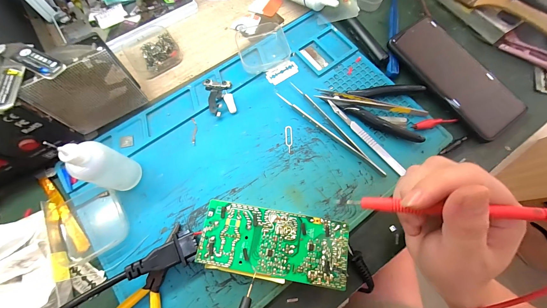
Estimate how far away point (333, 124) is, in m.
0.266
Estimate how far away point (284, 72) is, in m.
0.298
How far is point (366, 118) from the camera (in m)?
0.273
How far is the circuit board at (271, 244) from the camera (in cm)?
22.3
